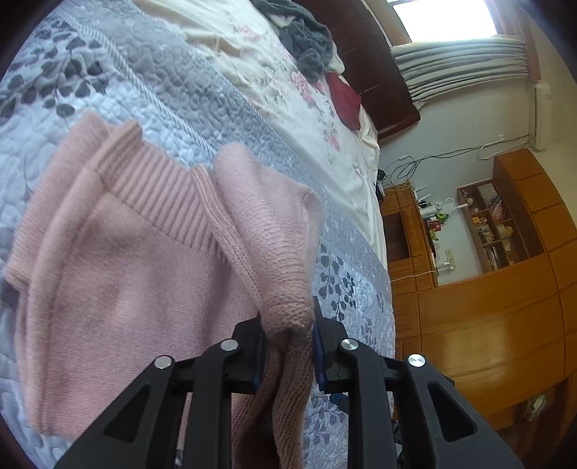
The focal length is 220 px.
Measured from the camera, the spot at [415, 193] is 2.112 m away.
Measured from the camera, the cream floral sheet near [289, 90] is 0.560 m away.
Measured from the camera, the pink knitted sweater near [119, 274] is 0.130 m away.
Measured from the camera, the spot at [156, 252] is 0.159 m away.
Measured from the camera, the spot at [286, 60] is 0.586 m away.
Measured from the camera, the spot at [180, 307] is 0.163 m away.
